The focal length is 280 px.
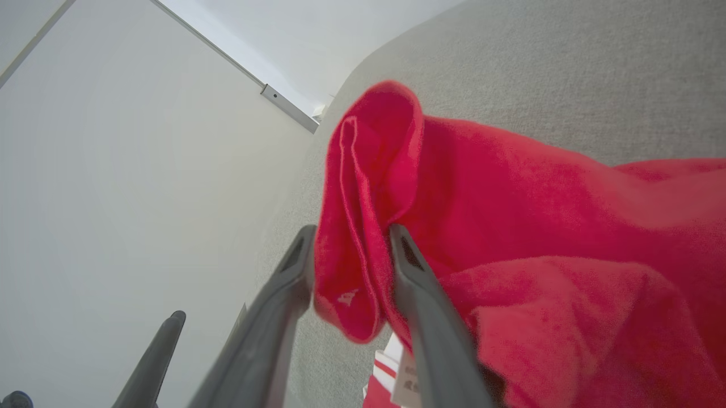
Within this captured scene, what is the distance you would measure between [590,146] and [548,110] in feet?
0.12

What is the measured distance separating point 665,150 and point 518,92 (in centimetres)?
9.1

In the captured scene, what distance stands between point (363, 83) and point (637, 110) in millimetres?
317

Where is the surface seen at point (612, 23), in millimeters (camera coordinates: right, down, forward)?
(154, -112, 166)

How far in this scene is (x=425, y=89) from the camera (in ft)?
0.86

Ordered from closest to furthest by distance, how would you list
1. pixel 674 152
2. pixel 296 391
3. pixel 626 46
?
pixel 674 152 < pixel 626 46 < pixel 296 391

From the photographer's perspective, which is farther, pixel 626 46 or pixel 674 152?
pixel 626 46

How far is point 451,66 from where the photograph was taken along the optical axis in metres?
0.25

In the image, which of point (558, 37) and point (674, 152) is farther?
point (558, 37)

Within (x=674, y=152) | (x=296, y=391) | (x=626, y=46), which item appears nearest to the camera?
(x=674, y=152)

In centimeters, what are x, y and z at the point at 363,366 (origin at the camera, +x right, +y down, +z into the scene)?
(0.0, 10.4, 17.5)

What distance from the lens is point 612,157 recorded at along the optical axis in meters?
0.13

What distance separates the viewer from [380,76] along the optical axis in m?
0.36

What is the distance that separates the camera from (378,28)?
1.849ft

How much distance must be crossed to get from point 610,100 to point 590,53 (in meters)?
0.04

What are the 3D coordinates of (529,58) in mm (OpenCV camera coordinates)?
(117, -102, 194)

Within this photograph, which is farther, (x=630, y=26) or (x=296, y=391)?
(x=296, y=391)

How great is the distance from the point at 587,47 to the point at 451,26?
0.585 feet

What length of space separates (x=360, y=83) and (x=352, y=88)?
0.02m

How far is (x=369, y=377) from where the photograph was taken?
167 millimetres

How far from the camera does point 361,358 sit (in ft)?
0.59

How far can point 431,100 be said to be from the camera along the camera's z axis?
0.806 feet

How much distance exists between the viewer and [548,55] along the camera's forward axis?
18.4cm
